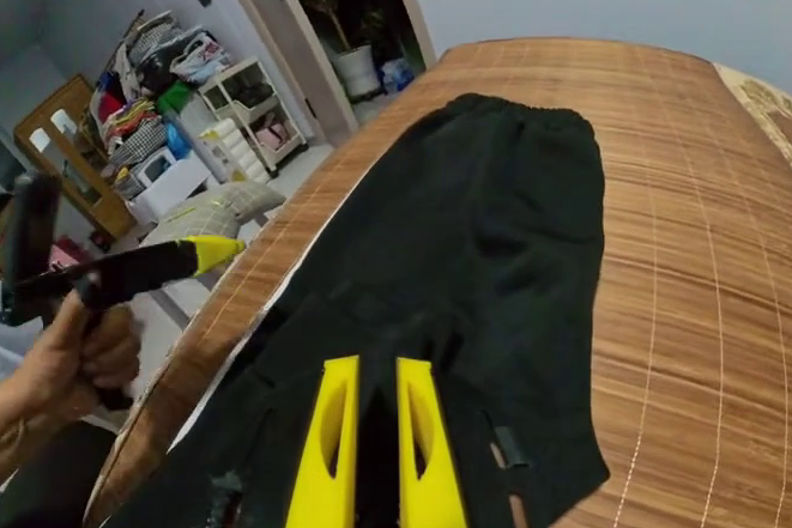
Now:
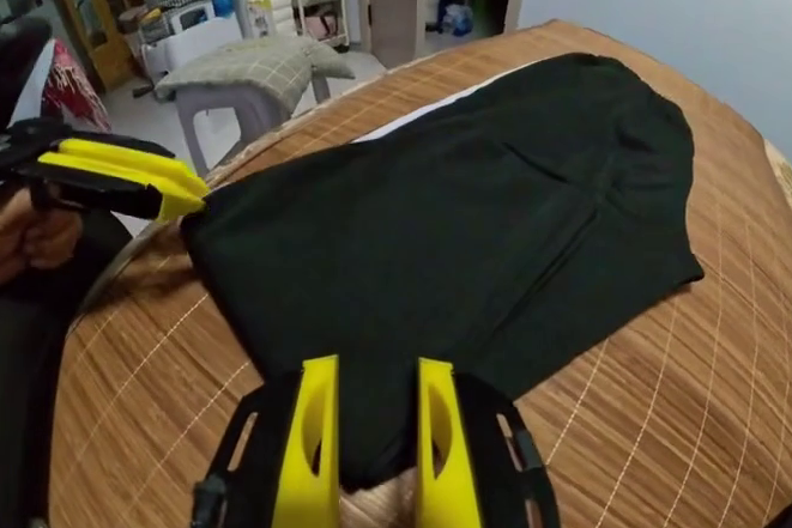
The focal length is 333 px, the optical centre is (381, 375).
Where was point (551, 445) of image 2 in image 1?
out of view
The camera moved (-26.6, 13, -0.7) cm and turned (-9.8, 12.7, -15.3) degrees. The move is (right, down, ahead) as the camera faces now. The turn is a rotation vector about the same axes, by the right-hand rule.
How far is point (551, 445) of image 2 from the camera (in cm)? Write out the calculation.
Match in image 1: out of view, so can't triangulate
Depth ~ 23.2 cm
